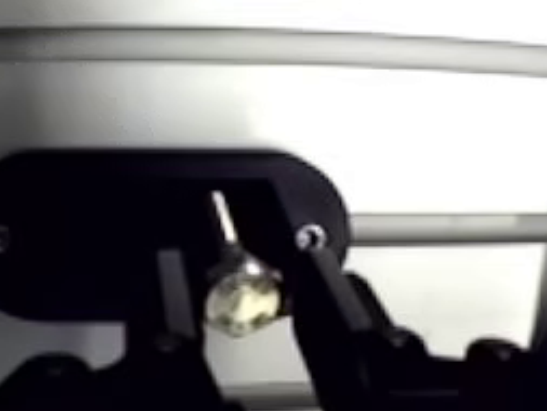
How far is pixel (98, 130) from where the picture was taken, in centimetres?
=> 21.4
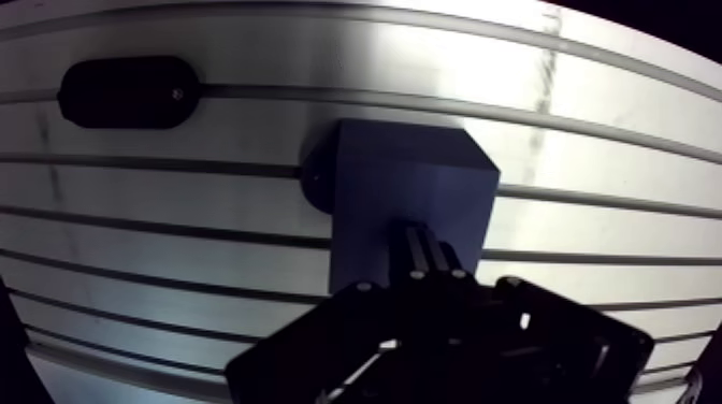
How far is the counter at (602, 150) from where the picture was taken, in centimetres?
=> 24.0
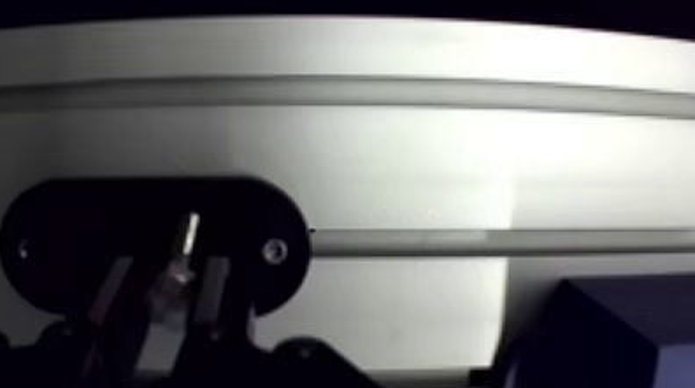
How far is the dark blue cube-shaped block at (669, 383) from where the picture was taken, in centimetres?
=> 16.1
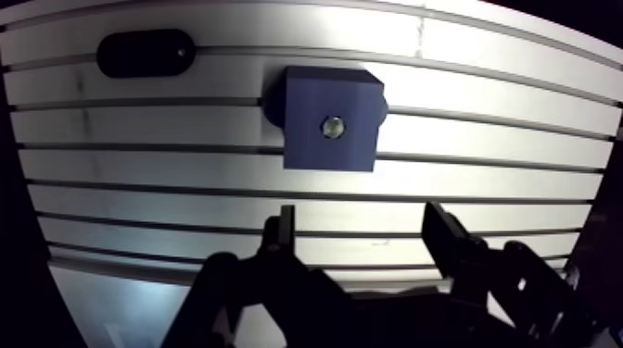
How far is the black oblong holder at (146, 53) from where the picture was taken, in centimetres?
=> 29.6
